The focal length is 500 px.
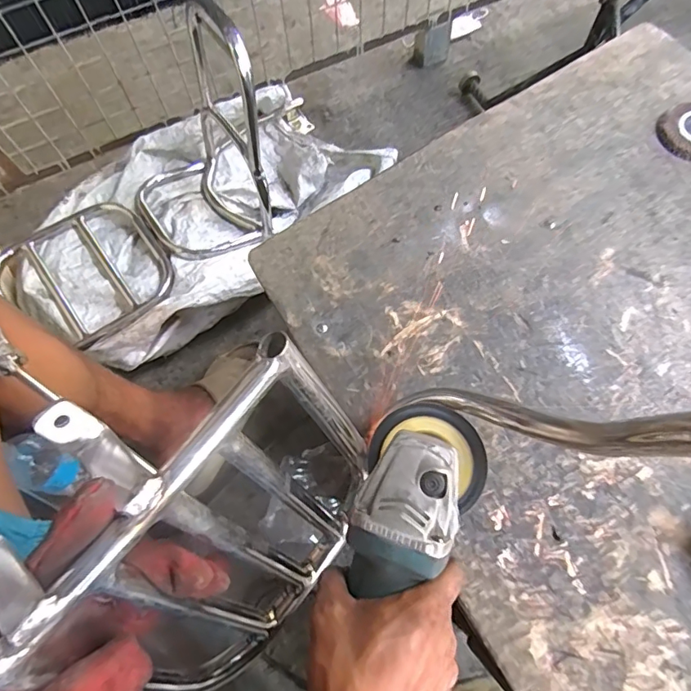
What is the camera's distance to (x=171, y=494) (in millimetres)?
294

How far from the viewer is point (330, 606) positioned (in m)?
0.342

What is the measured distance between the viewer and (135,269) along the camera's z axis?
2.874 feet

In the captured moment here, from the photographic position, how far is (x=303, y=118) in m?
1.202

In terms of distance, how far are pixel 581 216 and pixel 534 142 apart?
111mm

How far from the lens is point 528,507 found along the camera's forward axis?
43.1 cm

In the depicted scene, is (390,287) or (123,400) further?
(123,400)

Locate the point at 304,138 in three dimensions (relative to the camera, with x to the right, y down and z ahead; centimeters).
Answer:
(-9.9, -49.7, 117.6)

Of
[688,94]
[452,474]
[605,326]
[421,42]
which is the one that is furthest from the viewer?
[421,42]

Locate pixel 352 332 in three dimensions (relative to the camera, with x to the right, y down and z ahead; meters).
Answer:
(0.007, -0.013, 0.498)

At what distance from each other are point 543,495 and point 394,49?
1262 mm

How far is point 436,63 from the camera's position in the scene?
1276 millimetres

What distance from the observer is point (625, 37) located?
2.084 ft

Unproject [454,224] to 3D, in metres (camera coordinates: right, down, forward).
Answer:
(0.118, -0.132, 0.535)

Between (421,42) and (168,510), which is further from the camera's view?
(421,42)

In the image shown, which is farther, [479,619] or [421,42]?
[421,42]

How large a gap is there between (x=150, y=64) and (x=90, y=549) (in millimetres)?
1355

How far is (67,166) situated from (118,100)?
0.181 meters

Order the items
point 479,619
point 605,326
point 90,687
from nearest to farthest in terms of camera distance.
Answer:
point 90,687
point 479,619
point 605,326

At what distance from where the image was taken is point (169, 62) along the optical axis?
1276 millimetres

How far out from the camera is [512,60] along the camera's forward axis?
49.34 inches

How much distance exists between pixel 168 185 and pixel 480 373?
75.2 centimetres

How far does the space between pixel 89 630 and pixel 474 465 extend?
29.7 centimetres
